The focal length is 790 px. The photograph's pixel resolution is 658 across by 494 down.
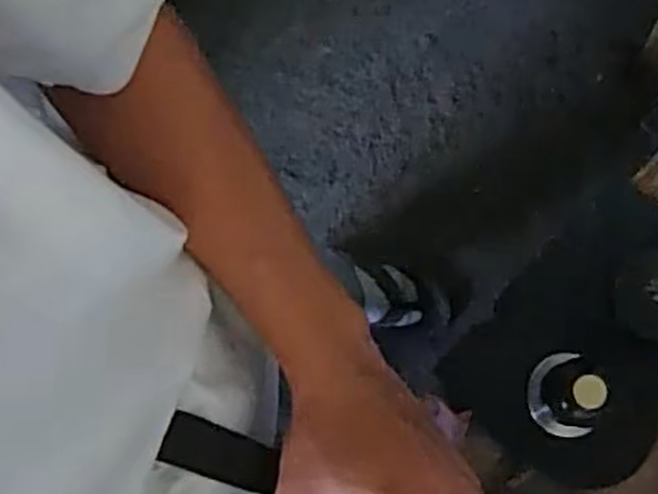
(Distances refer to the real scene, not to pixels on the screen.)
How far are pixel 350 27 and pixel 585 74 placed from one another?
44.8cm

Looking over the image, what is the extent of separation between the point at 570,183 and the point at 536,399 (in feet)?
2.782

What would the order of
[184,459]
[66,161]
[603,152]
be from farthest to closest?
[603,152] > [184,459] > [66,161]

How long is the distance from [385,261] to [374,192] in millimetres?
130

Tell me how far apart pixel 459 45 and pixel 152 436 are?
3.927ft

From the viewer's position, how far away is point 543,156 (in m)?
1.358

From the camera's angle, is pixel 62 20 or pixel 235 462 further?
pixel 235 462

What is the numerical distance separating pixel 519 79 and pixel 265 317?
1.111m

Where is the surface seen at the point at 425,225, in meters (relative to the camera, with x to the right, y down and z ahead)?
(0.174, -0.039, 1.396)

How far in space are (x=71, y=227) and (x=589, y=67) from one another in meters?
1.228

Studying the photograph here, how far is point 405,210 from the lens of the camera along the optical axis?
141.0 centimetres

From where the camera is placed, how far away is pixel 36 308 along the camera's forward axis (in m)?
0.298

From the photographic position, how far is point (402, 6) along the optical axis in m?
1.469

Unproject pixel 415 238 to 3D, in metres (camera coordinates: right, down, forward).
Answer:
(0.156, -0.016, 1.398)

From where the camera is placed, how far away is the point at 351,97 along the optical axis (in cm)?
146.0

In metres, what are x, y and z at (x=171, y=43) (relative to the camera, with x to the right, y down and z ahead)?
(-0.069, -0.092, 0.365)

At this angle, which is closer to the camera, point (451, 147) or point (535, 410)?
point (535, 410)

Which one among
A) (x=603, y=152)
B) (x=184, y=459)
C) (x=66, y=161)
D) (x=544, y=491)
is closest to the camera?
(x=66, y=161)

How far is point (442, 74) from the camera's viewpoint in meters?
1.432

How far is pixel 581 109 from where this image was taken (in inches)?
52.94

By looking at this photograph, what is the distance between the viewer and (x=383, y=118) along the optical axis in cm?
144.4

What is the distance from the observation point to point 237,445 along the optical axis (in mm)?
419

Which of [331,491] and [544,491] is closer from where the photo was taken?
[331,491]
